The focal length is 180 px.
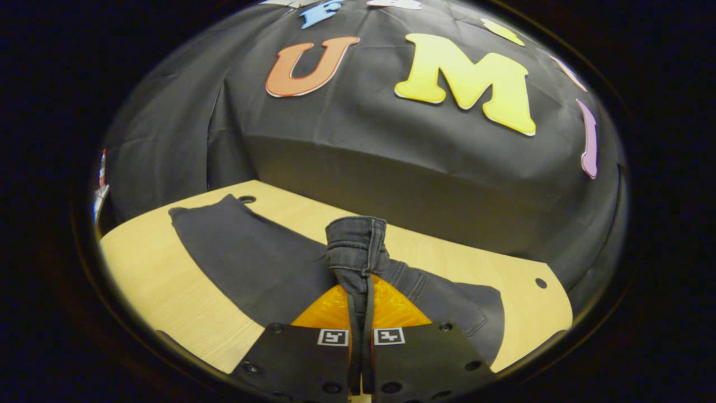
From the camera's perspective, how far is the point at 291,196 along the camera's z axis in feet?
1.666

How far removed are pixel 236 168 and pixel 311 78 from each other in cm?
45.0

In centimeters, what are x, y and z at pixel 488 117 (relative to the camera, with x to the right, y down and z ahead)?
(28.5, -22.2, 27.3)

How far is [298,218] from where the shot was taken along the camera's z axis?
393mm

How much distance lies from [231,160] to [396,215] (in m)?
0.628

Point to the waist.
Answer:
[358,240]

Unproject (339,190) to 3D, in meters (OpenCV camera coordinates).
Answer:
(-0.051, -0.046, 0.453)

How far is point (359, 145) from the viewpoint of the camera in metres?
0.370

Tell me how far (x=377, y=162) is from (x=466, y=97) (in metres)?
0.282

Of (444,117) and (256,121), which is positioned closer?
(444,117)

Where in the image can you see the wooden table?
(156, 280)

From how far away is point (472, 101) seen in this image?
276 mm

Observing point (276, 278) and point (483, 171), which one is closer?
point (276, 278)

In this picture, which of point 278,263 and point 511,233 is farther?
point 511,233

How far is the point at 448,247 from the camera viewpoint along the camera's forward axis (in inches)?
15.54

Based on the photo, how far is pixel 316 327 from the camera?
72 millimetres

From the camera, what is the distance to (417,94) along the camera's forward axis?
30.8cm

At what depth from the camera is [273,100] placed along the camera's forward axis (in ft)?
1.298

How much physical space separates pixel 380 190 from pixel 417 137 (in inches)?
6.26
